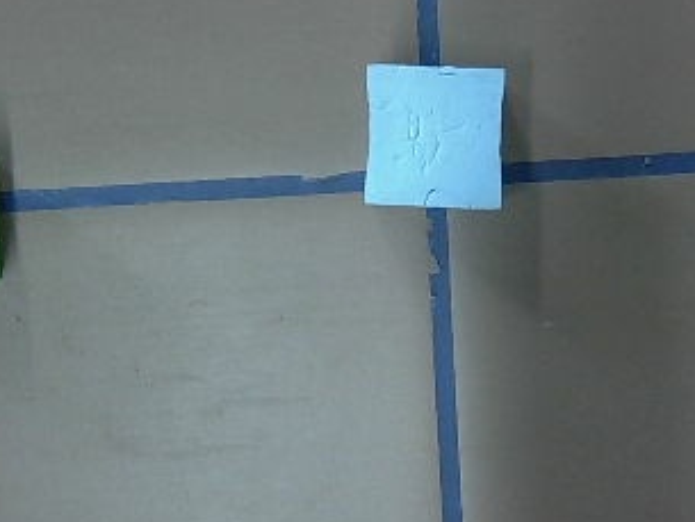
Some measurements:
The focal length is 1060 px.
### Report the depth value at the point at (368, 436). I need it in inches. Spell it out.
Twenty inches.

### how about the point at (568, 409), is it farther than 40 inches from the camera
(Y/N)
N.

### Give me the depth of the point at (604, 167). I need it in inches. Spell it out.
Twenty inches.

